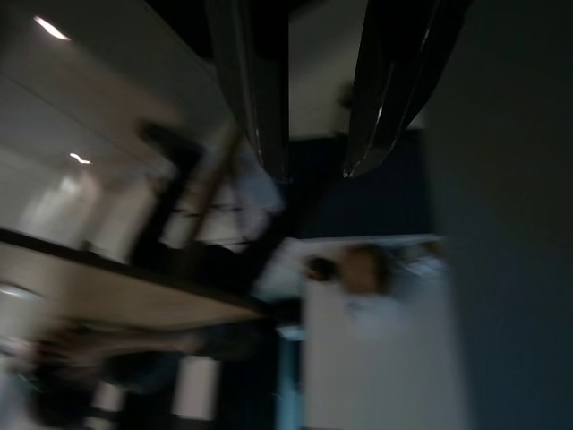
Which one's nearer, the spot at (194, 317) or the spot at (141, 272)?

spot at (141, 272)

Next, the distance between the spot at (73, 346) and the spot at (231, 150). [centimetres] Number only.

65.4

What distance separates the spot at (74, 350) from the camera (centimetres)? Number only.

92.9

If I'm looking through this camera, how far away is the spot at (40, 23) (centimetres)? Number only.

93.3

